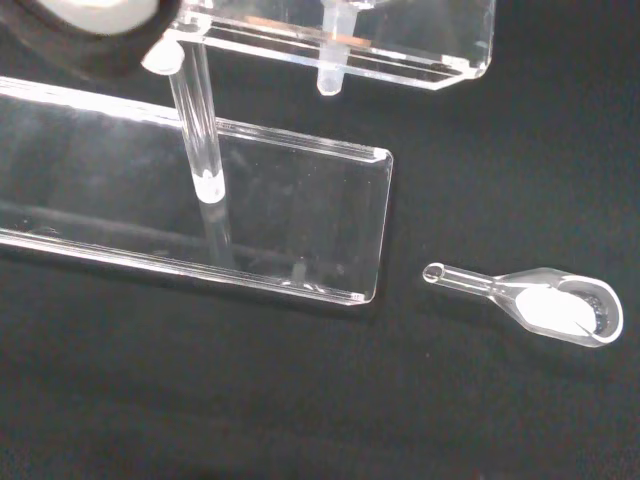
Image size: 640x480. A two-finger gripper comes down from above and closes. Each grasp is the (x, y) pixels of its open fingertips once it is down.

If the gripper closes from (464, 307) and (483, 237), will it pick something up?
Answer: No

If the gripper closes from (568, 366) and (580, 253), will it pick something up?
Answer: Yes

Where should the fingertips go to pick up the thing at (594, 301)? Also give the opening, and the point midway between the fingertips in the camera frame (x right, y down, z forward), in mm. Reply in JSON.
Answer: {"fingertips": [[518, 243], [607, 381]], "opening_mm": 85, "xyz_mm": [130, 37, 336]}

